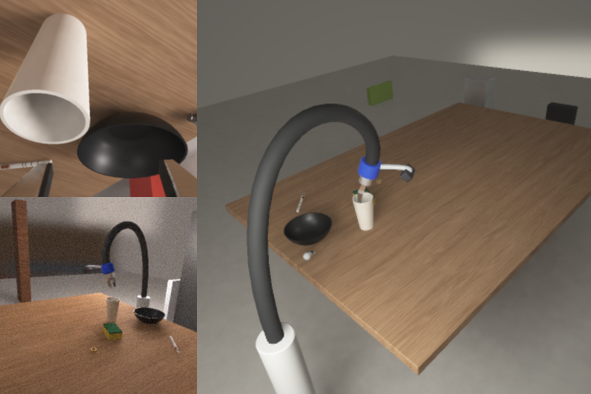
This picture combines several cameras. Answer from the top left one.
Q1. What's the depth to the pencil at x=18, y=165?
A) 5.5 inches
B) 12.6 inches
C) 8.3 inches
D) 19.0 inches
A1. D) 19.0 inches

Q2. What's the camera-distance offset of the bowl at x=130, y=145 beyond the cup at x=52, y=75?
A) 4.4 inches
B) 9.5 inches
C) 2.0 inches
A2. B) 9.5 inches

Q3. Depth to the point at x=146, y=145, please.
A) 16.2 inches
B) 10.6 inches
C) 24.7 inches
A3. A) 16.2 inches

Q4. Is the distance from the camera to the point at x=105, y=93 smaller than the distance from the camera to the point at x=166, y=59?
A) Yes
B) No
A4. B) No

